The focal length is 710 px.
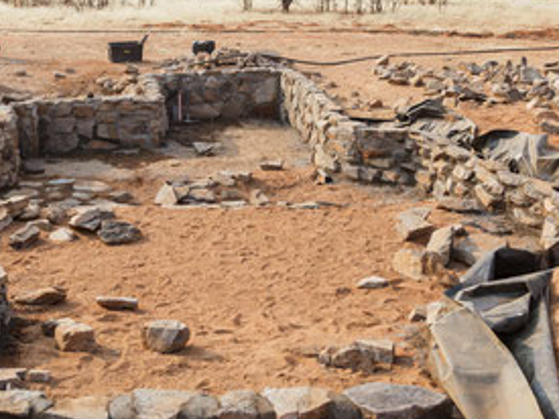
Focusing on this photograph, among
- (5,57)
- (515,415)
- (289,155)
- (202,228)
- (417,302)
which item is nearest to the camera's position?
(515,415)

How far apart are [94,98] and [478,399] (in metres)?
8.07

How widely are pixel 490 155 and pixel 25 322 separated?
5164 mm

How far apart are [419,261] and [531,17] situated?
64.5ft

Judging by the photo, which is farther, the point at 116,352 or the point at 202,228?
the point at 202,228

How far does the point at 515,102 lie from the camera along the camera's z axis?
10.5m

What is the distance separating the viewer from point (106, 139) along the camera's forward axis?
10477mm

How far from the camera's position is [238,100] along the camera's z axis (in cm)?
1279

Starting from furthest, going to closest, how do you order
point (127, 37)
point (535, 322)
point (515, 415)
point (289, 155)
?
point (127, 37) → point (289, 155) → point (535, 322) → point (515, 415)

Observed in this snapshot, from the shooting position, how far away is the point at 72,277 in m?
5.55

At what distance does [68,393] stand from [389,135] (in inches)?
227

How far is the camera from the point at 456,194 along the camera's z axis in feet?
26.1

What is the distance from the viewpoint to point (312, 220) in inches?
274

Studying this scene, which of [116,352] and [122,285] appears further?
[122,285]

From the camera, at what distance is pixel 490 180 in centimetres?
731

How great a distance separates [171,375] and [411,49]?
13.6 metres

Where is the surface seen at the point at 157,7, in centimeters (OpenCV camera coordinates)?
(-440, -730, 2489)

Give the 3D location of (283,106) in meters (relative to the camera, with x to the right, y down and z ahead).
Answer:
(0.06, -1.85, 12.72)

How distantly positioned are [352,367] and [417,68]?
10028 mm

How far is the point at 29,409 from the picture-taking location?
11.3 ft

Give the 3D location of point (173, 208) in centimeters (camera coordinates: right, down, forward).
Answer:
(-107, -2, 715)

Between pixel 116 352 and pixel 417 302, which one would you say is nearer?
pixel 116 352

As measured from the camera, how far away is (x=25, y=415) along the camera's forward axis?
3445 millimetres
